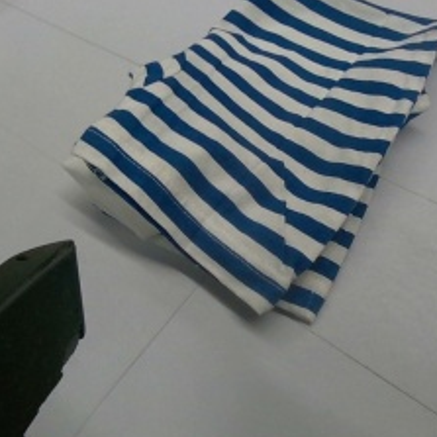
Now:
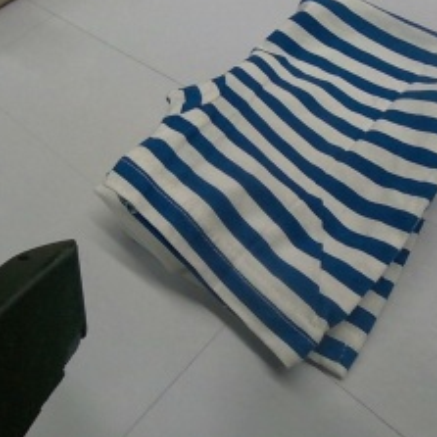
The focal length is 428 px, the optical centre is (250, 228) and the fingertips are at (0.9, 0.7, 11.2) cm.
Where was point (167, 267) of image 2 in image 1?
[139, 235]
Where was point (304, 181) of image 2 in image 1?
[265, 146]
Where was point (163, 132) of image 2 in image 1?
[128, 103]
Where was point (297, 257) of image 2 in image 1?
[262, 215]
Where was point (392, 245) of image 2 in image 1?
[351, 198]
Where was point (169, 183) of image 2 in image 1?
[136, 150]
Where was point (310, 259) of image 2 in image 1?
[275, 215]
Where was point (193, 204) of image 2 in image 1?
[160, 169]
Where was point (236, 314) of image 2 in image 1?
[207, 271]
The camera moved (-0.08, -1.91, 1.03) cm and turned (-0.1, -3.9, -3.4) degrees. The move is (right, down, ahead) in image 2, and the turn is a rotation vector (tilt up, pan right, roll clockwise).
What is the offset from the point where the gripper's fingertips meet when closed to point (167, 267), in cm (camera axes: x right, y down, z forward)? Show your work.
Same point in image 1: (139, 235)
Lens distortion: small
Without the rotation = (139, 235) rotated by (0.1, 3.9, 3.4) degrees = (169, 229)
Shift in y = 229 − 267 = -38 px
Pixels from centre = 229 − 228 = 1 px
Depth = (focal length × move down − pixels from centre × move ahead) ÷ shift = (428 × (-1.91) − 1 × 1.03) ÷ (-38) = (-817.48 − 1.03) ÷ (-38) = -818.51 ÷ (-38) = 21.5 cm
Right of the camera = (x − centre x) × depth ÷ focal length = (167 − 250) × 21.5 ÷ 428 = -4.2 cm
Down from the camera = (y − centre y) × depth ÷ focal length = (267 − 228) × 21.5 ÷ 428 = 2.0 cm
From the fingertips = (right, down, depth) − fingertips = (-4.2, 2.0, 21.5) − (0.9, 0.7, 11.2) = (-5.1, 1.3, 10.3) cm
Would the fingertips close on that exact spot? no
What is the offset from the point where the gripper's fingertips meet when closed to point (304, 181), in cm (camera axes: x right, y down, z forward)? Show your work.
Same point in image 1: (265, 146)
Lens distortion: small
Without the rotation = (265, 146) rotated by (0.1, 3.9, 3.4) degrees = (299, 147)
Shift in y = 147 − 181 = -34 px
Pixels from centre = 147 − 228 = -81 px
Depth = (focal length × move down − pixels from centre × move ahead) ÷ shift = (428 × (-1.91) − (-81) × 1.03) ÷ (-34) = (-817.48 − (-83.43)) ÷ (-34) = -734.05 ÷ (-34) = 21.6 cm
Right of the camera = (x − centre x) × depth ÷ focal length = (304 − 250) × 21.6 ÷ 428 = 2.7 cm
Down from the camera = (y − centre y) × depth ÷ focal length = (181 − 228) × 21.6 ÷ 428 = -2.4 cm
From the fingertips = (right, down, depth) − fingertips = (2.7, -2.4, 21.6) − (0.9, 0.7, 11.2) = (1.8, -3.1, 10.4) cm
Would the fingertips close on that exact spot? no
